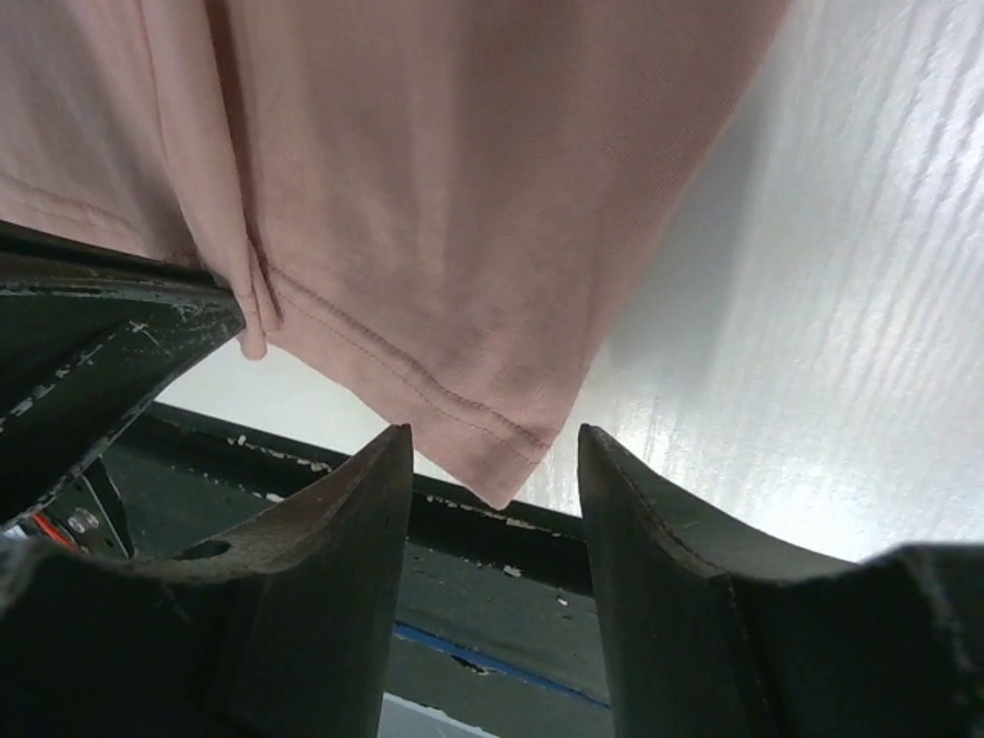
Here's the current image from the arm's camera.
how far left-right is the pink cloth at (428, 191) relative to the hand
Answer in cm.
1.5 cm left
How far back from the lens is the pink cloth?
1) 32.7 cm 2) 14.9 cm
2)
